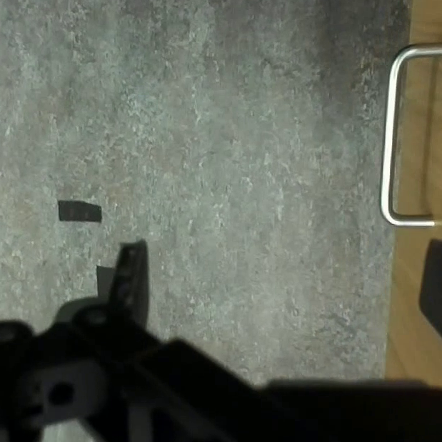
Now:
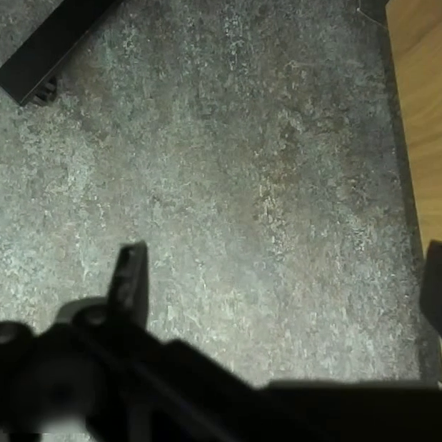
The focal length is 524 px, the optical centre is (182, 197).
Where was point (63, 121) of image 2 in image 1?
out of view
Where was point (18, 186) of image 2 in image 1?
[143, 36]
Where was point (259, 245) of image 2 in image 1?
[351, 110]
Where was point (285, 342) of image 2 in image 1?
[357, 190]
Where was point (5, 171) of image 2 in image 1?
[131, 21]
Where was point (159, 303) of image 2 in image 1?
[258, 151]
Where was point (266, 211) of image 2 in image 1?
[363, 81]
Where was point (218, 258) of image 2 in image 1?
[314, 118]
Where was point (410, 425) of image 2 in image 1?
on the gripper
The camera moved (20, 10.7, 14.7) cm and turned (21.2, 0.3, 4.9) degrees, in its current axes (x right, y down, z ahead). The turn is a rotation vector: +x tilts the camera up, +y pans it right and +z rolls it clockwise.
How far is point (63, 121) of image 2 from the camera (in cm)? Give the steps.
In image 1: out of view, so can't triangulate
Depth ≈ 93.5 cm
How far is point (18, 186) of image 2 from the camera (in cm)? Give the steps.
In image 1: (143, 36)
Lens distortion: small
Corrected for the turn = (143, 36) rotated by (-21.2, -0.3, -4.9) degrees = (137, 238)
Shift in x = 137 − 18 = 119 px
Pixels from centre = 137 − 182 = -45 px
Depth = (focal length × move right − pixels from centre × move ahead) ÷ shift = (524 × 20 − (-45) × 14.7) ÷ 119 = (10480 − (-661.5)) ÷ 119 = 11141.5 ÷ 119 = 93.6 cm
